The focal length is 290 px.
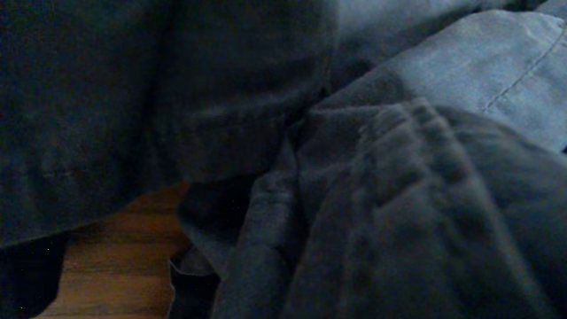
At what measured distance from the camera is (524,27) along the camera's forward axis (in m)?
0.152

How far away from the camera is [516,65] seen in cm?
14.6

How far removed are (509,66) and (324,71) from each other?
3.90 inches

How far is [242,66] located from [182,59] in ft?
0.074

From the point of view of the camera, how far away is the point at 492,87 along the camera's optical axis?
0.456 ft

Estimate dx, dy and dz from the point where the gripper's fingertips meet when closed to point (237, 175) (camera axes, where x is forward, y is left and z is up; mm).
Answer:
(21, 18, 28)

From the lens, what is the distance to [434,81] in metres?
0.129

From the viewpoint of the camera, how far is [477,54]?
14.0 cm

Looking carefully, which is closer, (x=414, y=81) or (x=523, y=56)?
(x=414, y=81)

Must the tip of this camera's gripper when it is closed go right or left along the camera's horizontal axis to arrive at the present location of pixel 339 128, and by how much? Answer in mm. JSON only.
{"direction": "right", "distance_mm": 21}

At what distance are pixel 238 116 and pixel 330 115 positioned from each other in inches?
1.40

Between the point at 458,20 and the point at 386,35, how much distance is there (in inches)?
1.59

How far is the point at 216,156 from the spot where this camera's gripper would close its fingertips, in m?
0.048

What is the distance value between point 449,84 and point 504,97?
0.111ft

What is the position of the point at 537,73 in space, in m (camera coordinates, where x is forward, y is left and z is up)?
(0.148, -0.131, 0.045)

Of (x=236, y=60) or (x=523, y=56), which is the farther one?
(x=523, y=56)

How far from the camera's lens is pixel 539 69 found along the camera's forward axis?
14.9cm

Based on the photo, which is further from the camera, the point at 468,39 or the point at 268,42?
the point at 468,39

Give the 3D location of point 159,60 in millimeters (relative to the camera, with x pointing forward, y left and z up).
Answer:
(109, 48, 38)

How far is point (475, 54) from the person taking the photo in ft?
0.460

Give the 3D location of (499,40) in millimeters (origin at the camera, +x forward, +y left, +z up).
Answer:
(146, -110, 62)

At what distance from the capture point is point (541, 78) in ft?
0.486

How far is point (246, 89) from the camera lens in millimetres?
113
